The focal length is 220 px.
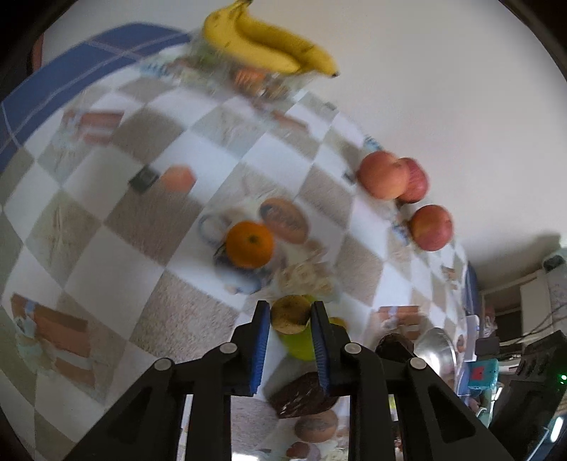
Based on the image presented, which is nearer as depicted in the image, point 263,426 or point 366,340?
point 263,426

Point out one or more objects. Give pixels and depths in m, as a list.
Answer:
- orange (250, 244): 0.154 m
- small yellow-brown fruit (290, 314): 0.125 m

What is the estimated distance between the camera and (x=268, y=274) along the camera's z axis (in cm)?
18.5

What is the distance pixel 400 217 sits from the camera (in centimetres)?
32.5

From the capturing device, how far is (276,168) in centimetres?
21.9

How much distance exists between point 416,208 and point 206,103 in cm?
40.4

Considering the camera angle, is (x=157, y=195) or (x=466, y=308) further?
(x=466, y=308)

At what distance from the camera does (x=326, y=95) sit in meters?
0.33

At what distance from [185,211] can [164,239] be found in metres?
0.03

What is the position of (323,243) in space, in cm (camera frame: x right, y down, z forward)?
(3.7, -0.6, 22.0)

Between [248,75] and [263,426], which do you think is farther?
[248,75]

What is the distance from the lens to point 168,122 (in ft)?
0.57

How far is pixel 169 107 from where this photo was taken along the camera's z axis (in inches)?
7.04

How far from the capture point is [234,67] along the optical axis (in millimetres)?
207

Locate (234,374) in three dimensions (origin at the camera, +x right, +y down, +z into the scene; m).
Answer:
(-0.019, 0.045, 0.068)

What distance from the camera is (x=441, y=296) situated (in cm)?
31.5

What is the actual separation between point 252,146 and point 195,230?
0.11 metres

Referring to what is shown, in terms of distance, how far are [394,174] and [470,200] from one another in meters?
0.31
